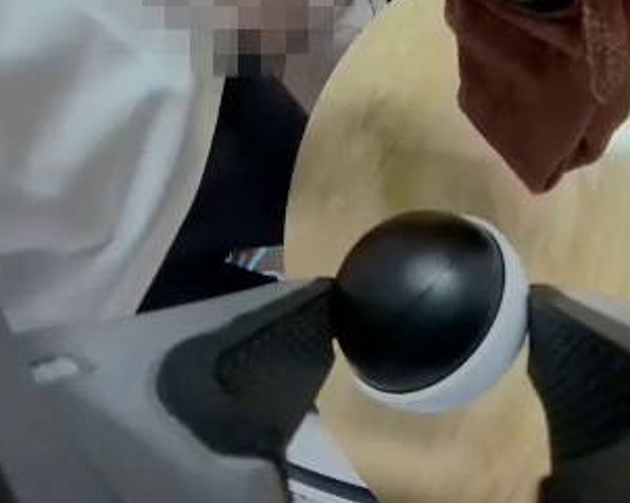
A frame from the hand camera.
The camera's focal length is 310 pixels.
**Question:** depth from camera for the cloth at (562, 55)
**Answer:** 59 mm

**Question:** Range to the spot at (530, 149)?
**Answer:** 100 mm

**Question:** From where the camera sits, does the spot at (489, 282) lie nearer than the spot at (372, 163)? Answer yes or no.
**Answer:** Yes

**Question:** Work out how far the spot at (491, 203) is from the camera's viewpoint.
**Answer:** 162 mm

